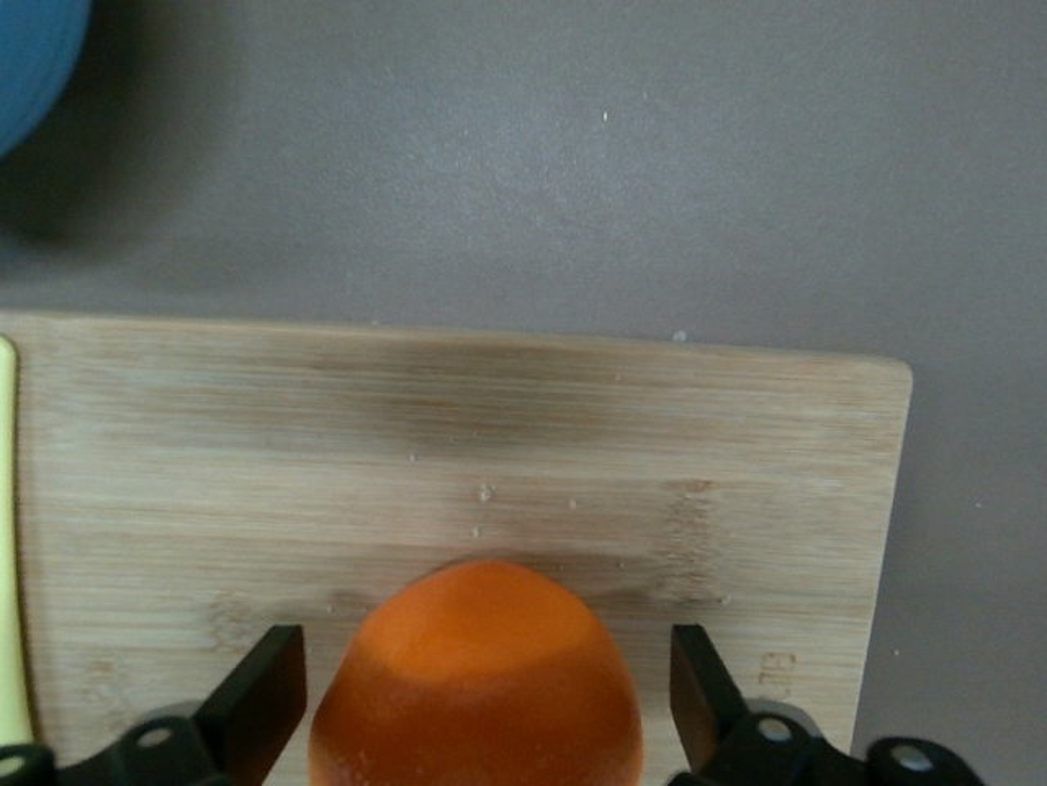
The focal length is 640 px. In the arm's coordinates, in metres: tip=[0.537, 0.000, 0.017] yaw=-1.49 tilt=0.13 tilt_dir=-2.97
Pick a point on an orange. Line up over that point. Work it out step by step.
Orange: at (475, 680)
Going straight down, the gripper lands at: (488, 639)
Gap right in the image ≈ 0.000 m
Gap up in the image ≈ 0.015 m (measured in the arm's xy plane; from this camera angle, the point appears below the landing spot)
Image right, in the arm's axes = (cos(yaw), sin(yaw)) = (cos(-1.49), sin(-1.49)) = (0.081, -0.997)
Image up, in the arm's axes = (-sin(yaw), cos(yaw)) = (0.997, 0.081)
Move = gap right × image right + gap up × image up = 0.000 × (0.081, -0.997) + 0.015 × (0.997, 0.081) = (0.015, 0.001) m
New position = tip + move = (0.537, 0.000) + (0.015, 0.001) = (0.552, 0.001) m
Distance to move = √(0.015² + 0.001²) = 0.015 m
Already lined up (within 0.02 m)? 0.015 < 0.02, so yes
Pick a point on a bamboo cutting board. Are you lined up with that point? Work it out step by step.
Bamboo cutting board: at (491, 426)
Going straight down, the gripper lands at: (488, 639)
Gap right in the image ≈ 0.002 m
Gap up in the image ≈ 0.054 m
Image right, in the arm's axes = (cos(yaw), sin(yaw)) = (cos(-1.49), sin(-1.49)) = (0.081, -0.997)
Image up, in the arm's axes = (-sin(yaw), cos(yaw)) = (0.997, 0.081)
Move = gap right × image right + gap up × image up = 0.002 × (0.081, -0.997) + 0.054 × (0.997, 0.081) = (0.054, 0.002) m
New position = tip + move = (0.537, 0.000) + (0.054, 0.002) = (0.591, 0.002) m
Distance to move = √(0.054² + 0.002²) = 0.054 m
Lined up (within 0.02 m)? 0.054 ≥ 0.02, so no
